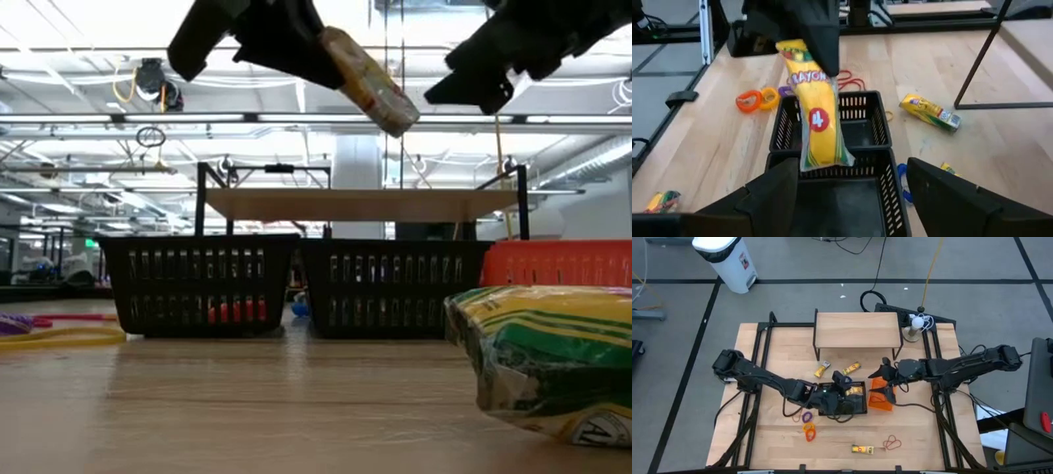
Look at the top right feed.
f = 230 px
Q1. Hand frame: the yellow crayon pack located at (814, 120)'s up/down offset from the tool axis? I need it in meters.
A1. Up: 0.008 m.

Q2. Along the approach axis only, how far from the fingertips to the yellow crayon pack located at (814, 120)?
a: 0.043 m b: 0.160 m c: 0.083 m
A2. a

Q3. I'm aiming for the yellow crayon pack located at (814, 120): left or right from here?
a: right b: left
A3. b

